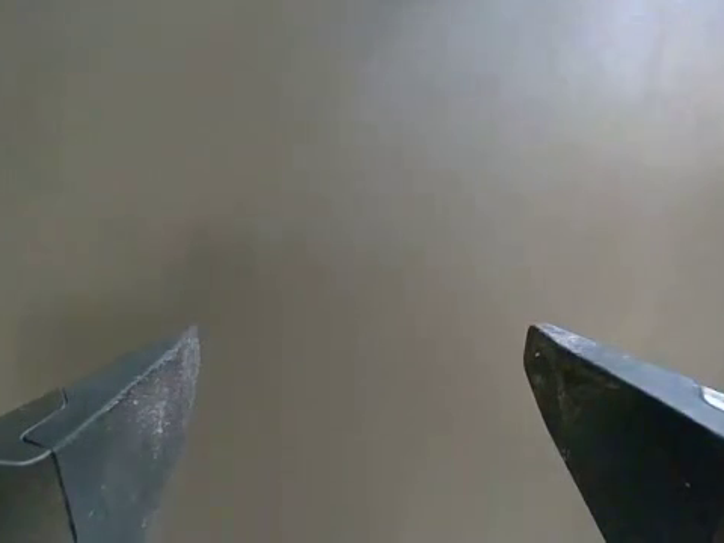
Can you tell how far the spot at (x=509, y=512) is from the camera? roughly 26.0cm
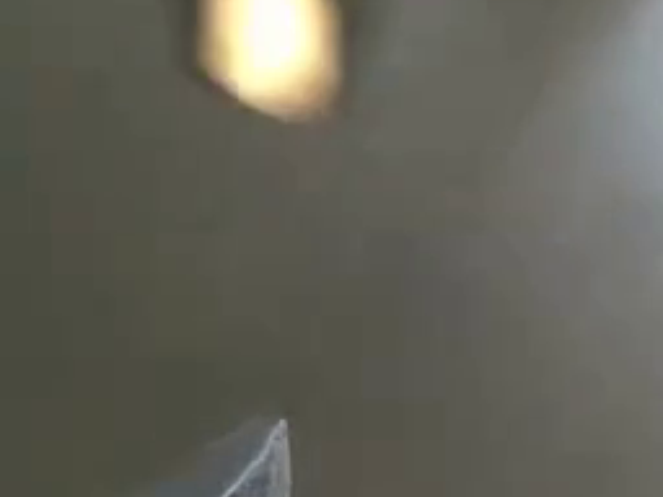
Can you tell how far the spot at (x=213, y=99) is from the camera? roughly 28.8cm
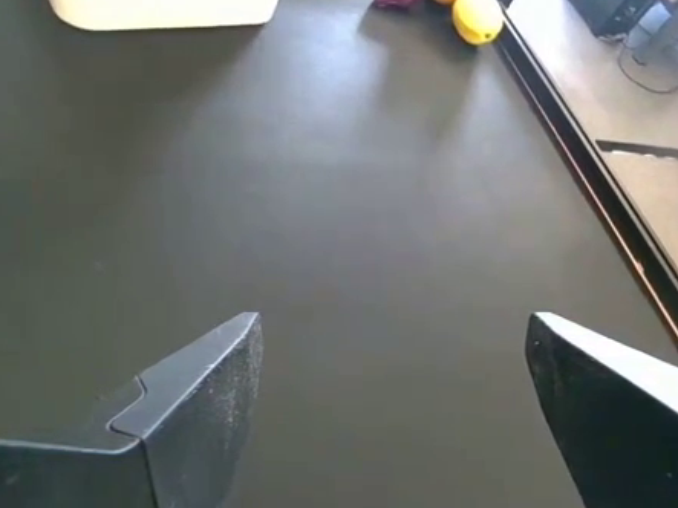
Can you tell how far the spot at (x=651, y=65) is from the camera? roughly 280.8cm
